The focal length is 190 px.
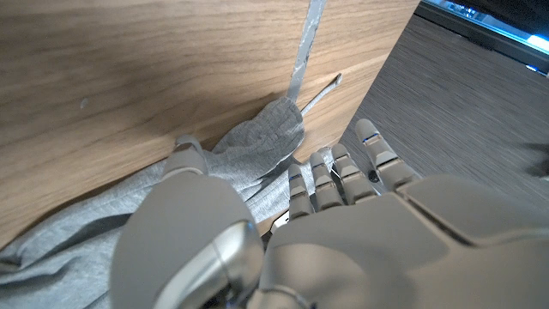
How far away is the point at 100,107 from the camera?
0.107m

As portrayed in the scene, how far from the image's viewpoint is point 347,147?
142.8 centimetres

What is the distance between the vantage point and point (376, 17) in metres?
0.224

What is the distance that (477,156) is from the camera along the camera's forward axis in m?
1.050

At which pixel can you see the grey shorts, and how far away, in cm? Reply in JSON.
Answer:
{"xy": [256, 147], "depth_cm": 17.7}

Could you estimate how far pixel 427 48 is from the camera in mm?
1173

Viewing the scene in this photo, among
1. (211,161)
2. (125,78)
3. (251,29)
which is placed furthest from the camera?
(211,161)

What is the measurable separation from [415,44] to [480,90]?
0.436 metres

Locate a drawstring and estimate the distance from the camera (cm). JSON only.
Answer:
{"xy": [322, 92], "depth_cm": 25.0}

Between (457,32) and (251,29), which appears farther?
(457,32)

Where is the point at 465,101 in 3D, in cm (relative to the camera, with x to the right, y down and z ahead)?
(107.3, -32.1, 107.3)

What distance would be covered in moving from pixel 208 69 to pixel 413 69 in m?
1.500

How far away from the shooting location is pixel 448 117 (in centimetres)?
111.6

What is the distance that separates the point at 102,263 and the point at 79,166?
63mm

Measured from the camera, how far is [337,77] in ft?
0.830

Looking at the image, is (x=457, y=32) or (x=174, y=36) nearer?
(x=174, y=36)

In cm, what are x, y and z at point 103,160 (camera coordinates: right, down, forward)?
(-11.4, -0.2, 12.7)

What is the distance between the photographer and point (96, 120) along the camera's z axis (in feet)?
0.360

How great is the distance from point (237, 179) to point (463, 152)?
4.693 ft
